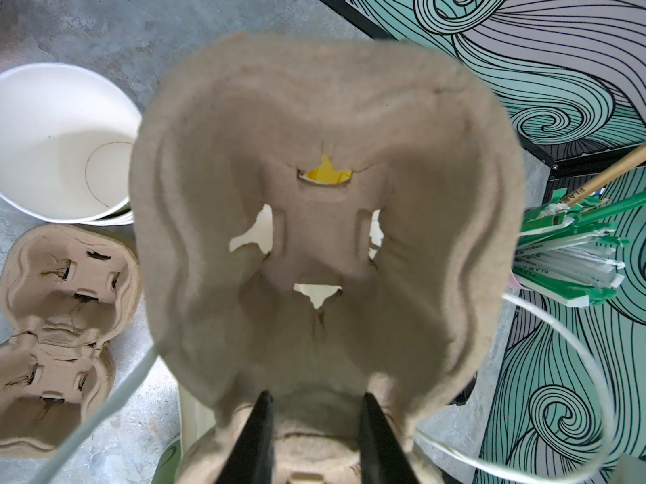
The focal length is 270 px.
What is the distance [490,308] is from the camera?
79 mm

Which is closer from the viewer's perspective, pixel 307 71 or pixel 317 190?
pixel 307 71

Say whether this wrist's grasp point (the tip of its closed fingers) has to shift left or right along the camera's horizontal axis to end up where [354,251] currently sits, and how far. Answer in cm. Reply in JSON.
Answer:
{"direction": "right", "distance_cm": 1.8}

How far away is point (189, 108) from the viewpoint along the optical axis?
65mm

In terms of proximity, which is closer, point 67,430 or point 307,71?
point 307,71

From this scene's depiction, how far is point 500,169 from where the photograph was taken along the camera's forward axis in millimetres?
70

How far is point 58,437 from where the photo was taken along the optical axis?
10.24 inches

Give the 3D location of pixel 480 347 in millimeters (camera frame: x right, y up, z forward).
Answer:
(47, -29, 82)

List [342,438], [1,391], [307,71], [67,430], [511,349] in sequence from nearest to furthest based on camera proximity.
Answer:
[307,71], [342,438], [1,391], [67,430], [511,349]

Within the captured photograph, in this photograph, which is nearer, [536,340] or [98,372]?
[98,372]

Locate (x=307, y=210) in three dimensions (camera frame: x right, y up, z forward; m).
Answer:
(-0.006, 0.012, 0.109)

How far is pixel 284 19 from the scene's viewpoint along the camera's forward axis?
0.396 meters

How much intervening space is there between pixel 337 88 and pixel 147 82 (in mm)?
377

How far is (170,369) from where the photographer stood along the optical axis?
79 mm

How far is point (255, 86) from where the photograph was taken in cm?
6.6

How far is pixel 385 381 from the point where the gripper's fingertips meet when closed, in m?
0.028

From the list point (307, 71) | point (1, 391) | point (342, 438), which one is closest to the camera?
point (307, 71)

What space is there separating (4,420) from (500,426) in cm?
82.2

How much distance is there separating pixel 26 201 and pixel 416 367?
8.92 inches

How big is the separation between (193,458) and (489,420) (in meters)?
0.716

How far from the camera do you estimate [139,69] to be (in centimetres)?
32.7

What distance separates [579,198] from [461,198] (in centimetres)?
34.1

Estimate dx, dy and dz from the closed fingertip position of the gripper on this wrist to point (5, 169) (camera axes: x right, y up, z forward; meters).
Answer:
(-0.185, 0.094, 0.062)

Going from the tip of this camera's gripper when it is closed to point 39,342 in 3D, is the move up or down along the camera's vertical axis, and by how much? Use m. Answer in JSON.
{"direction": "down", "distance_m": 0.035}

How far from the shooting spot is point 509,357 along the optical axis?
0.619 meters

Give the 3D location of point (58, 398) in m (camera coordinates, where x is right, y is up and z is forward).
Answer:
(-0.296, -0.164, 0.286)

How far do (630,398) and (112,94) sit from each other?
812 mm
